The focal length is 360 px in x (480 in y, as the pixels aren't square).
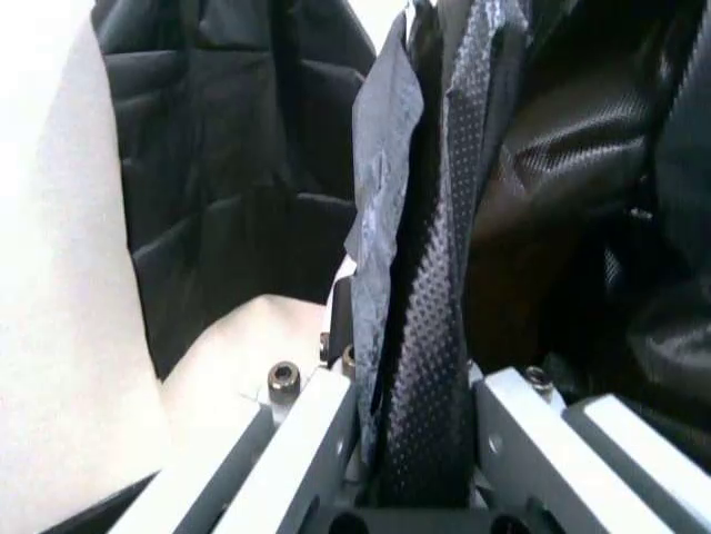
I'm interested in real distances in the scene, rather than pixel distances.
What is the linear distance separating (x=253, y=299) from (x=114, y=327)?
0.162m

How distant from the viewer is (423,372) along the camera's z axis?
85 mm

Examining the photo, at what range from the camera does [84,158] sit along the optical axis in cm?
33.0

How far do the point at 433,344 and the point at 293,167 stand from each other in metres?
0.373

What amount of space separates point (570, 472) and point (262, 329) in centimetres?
48.4

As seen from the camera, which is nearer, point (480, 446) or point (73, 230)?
point (480, 446)

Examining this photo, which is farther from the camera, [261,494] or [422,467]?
[422,467]

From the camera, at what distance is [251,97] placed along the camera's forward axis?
38.8 cm

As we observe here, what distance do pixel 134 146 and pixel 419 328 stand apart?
0.294m

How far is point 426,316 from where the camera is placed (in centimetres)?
8.4

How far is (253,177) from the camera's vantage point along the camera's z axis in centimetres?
42.1

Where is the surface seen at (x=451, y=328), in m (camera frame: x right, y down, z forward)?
(0.023, 0.010, 0.083)

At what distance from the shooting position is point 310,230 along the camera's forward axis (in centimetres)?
46.0

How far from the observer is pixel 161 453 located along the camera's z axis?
0.475 meters

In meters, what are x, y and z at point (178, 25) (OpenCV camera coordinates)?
(-0.151, -0.158, 0.307)

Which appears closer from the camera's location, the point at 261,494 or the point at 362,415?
the point at 261,494

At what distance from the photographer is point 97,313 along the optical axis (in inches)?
14.79
